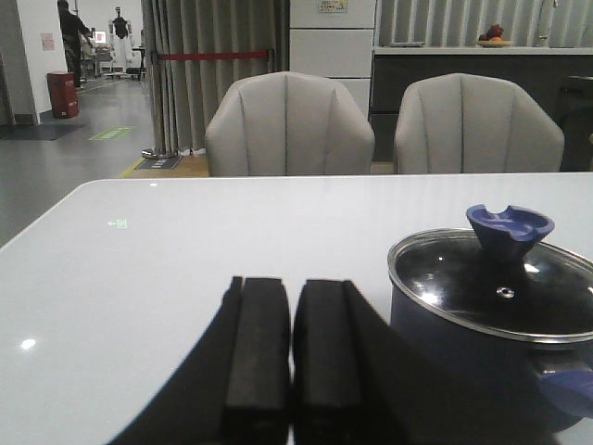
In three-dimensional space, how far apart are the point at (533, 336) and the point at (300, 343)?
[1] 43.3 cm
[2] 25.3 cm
2
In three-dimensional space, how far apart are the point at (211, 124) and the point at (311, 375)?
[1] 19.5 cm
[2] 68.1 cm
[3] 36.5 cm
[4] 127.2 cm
4
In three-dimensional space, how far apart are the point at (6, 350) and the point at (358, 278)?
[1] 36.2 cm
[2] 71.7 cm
1
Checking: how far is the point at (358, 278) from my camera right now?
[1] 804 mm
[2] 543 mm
2
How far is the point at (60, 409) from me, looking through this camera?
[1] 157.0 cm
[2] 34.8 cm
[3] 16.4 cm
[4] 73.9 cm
2
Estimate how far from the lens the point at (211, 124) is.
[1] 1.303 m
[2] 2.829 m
1
